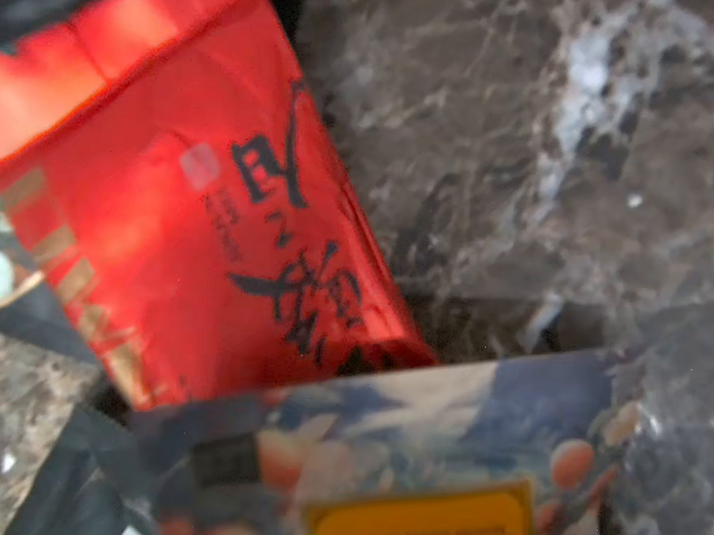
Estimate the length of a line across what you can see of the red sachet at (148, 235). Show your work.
Real size ~ 4.8 cm
Opposite edges: (49, 281), (334, 150)
Apparent size = sqrt((334 - 49)**2 + (281 - 150)**2) = 314 px
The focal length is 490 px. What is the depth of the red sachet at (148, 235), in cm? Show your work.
Distance from the camera = focal length * real size / apparent size = 490 * 4.8 / 314 = 7.5 cm
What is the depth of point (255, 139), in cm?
7.4
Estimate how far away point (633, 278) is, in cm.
8.8
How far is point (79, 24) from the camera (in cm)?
7.2
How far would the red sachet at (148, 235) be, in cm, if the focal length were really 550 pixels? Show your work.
Distance from the camera = focal length * real size / apparent size = 550 * 4.8 / 314 = 8.4 cm
